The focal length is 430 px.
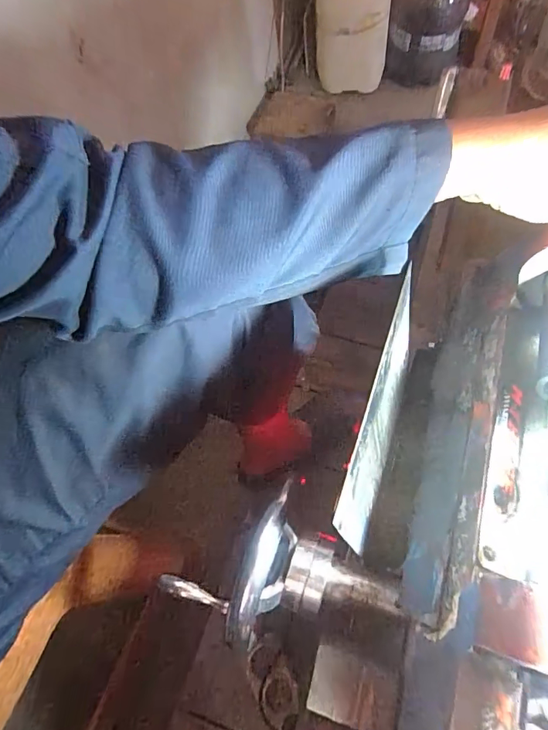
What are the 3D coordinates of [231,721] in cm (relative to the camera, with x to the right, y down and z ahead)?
(-5.9, 52.6, 70.9)

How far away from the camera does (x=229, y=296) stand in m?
0.289

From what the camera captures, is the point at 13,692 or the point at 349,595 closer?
the point at 349,595

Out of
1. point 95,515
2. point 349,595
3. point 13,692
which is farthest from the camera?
point 13,692

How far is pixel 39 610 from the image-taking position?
1.656 feet

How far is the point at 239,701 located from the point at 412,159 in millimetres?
808

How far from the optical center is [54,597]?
1.717 feet

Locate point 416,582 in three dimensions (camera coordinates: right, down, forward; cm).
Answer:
(9.3, 13.8, 28.6)

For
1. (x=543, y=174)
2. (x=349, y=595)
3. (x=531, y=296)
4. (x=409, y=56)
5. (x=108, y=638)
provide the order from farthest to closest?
(x=409, y=56), (x=108, y=638), (x=349, y=595), (x=531, y=296), (x=543, y=174)

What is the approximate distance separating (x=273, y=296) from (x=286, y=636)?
609 mm

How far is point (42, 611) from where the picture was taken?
0.509 m

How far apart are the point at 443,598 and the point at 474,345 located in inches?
6.99

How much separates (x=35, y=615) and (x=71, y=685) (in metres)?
0.496

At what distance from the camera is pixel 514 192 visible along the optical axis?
26.0 centimetres

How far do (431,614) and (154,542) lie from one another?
648 mm

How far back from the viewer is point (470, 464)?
287 mm

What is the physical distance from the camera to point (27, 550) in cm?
38.8

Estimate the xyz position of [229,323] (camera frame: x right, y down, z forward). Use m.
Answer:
(-0.034, -0.035, 0.345)

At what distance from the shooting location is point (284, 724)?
0.643m

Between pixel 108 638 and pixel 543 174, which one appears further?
pixel 108 638

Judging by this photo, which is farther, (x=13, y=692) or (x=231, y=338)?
(x=13, y=692)

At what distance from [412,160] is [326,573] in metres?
0.306

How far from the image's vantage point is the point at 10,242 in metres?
0.225
